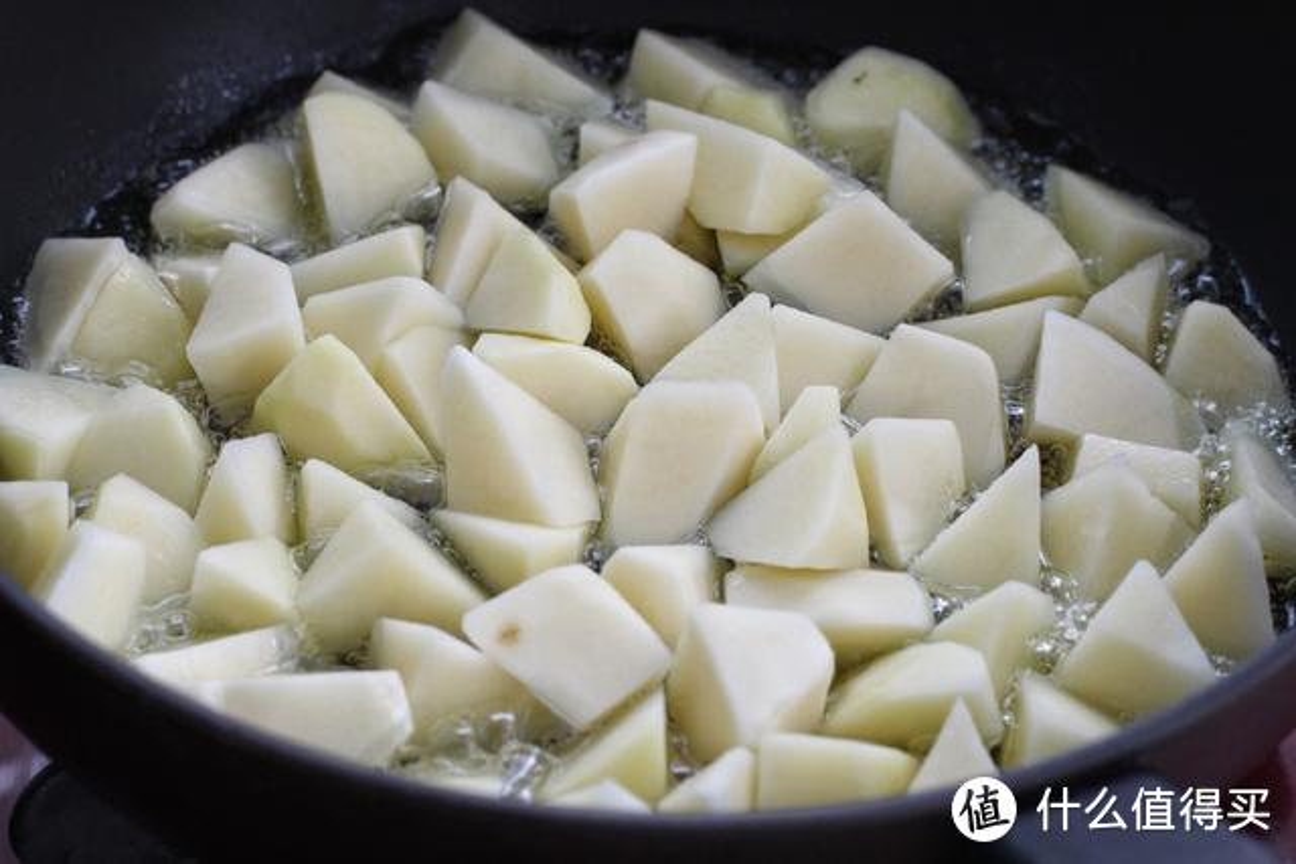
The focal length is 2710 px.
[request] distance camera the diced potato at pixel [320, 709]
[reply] The distance from the camera to the diced potato at pixel [320, 709] is 19.9 inches.
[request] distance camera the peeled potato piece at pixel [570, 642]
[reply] The distance from the camera to the peeled potato piece at pixel [570, 642] is 20.5 inches.
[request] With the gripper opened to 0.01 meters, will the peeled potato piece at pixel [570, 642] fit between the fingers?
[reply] No
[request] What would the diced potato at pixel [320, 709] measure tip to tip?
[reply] The longest measurement of the diced potato at pixel [320, 709] is around 1.7 inches.
